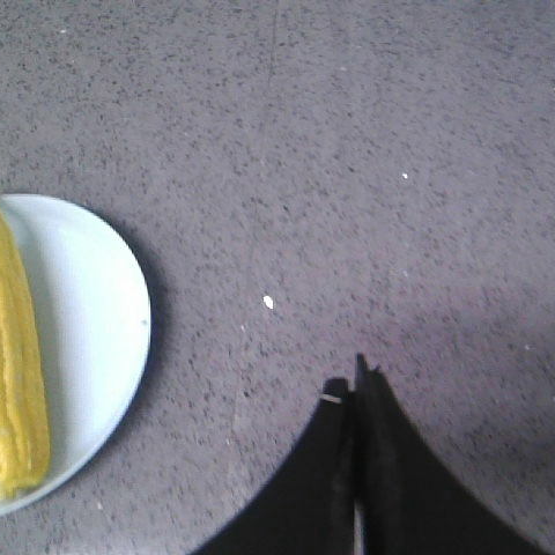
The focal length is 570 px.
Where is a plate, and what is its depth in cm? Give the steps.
Position in the image: (86, 276)
Endpoints: (62, 483), (78, 205)
Apparent size = sqrt((78 - 62)^2 + (483 - 205)^2) = 278 px
True size: about 15.6 cm
Depth = focal length * true size / apparent size = 570 * 15.6 / 278 = 32.0 cm
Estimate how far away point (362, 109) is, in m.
0.39
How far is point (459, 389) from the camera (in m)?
0.32
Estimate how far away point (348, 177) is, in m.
0.37
